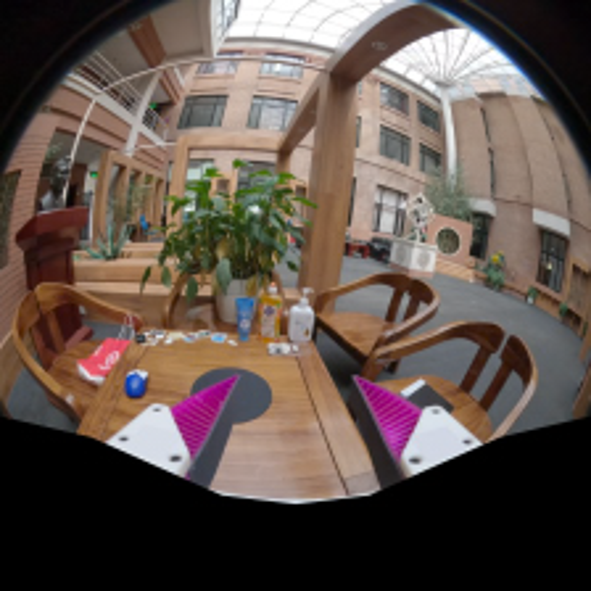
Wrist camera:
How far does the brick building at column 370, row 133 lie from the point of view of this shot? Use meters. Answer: 6.454m
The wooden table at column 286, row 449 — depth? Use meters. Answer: 0.400m
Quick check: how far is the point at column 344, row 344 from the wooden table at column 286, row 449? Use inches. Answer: 35.8in
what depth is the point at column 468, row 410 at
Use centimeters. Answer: 69.2cm
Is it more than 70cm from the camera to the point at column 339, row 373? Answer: yes
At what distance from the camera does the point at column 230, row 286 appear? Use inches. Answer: 45.7in
